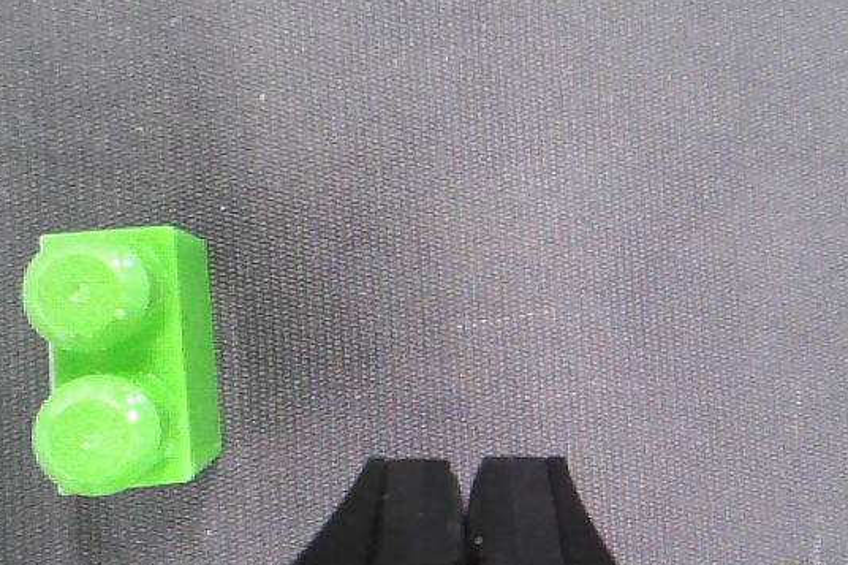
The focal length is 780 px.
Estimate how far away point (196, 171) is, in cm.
22.4
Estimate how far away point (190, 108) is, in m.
0.22
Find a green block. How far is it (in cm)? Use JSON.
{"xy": [116, 299], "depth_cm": 17.4}
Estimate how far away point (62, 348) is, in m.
0.18
